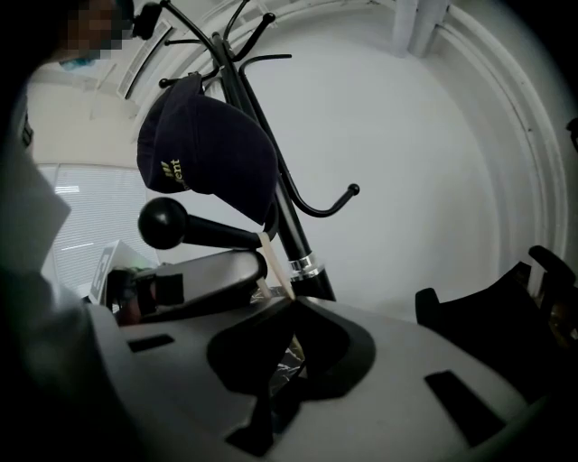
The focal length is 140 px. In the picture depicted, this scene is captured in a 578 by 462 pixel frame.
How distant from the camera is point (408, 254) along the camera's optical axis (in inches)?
24.92

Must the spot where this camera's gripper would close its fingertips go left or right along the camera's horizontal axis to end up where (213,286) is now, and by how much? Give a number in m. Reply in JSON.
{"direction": "left", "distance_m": 0.040}

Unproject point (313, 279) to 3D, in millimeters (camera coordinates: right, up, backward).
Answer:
(27, -60, -155)

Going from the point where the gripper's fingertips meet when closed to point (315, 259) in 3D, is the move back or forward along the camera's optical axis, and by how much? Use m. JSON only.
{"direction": "forward", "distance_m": 0.055}

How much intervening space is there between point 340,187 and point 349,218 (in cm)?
17.6

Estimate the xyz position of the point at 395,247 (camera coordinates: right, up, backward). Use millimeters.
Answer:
(576, -105, -649)

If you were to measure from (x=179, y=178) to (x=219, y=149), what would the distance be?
5.3 centimetres

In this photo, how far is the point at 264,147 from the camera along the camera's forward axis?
0.10m

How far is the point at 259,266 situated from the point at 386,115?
1.01 m

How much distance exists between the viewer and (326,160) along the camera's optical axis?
0.69 meters

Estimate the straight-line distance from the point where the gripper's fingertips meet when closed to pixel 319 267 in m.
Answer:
0.07

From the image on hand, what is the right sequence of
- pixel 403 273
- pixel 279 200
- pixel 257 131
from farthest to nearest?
1. pixel 403 273
2. pixel 279 200
3. pixel 257 131

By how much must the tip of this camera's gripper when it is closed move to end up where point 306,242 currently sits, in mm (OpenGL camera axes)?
(25, 37, -57)

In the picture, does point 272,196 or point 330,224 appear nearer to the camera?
point 272,196

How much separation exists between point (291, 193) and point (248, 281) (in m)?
0.12

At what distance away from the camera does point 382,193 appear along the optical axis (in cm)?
63.8

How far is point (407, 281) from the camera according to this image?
25.46 inches

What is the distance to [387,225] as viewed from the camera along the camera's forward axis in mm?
648

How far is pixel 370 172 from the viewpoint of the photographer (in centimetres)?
64.1

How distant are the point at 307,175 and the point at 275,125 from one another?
398 millimetres

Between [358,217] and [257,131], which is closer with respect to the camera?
[257,131]

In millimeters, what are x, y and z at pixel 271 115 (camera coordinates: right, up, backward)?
(-129, 738, -729)

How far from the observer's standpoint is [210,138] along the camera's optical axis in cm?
9.7

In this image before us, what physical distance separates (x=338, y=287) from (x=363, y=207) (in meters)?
0.47

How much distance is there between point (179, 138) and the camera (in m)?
0.09

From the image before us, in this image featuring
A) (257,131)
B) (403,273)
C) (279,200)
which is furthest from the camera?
(403,273)

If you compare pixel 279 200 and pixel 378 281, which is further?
pixel 378 281
